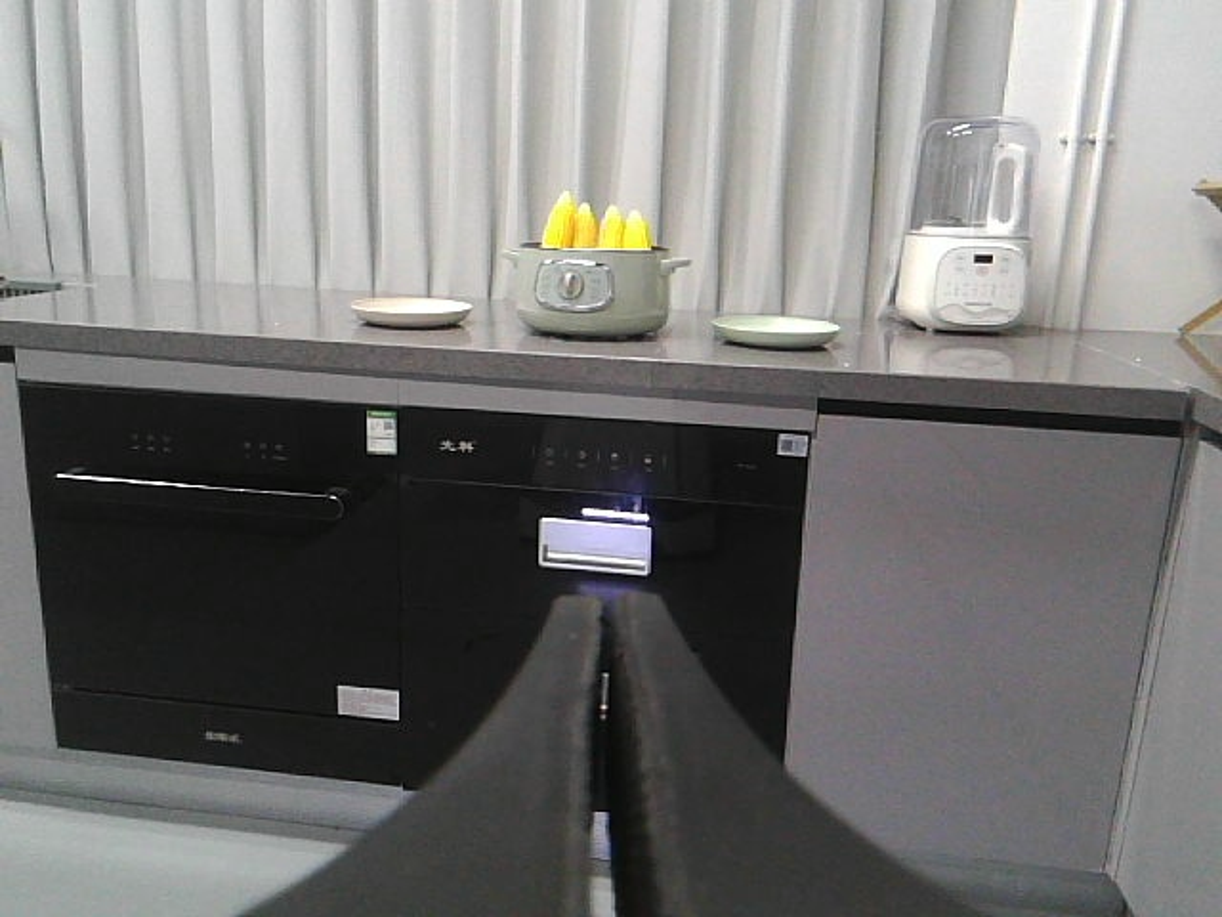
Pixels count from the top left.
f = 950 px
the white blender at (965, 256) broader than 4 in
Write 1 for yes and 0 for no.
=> 1
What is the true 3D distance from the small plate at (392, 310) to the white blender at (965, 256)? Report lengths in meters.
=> My estimate is 0.951 m.
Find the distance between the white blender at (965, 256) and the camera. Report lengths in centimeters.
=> About 160.6 cm.
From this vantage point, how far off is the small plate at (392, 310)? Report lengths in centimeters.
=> Roughly 150.9 cm.
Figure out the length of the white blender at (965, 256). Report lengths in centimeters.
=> Roughly 35.8 cm.
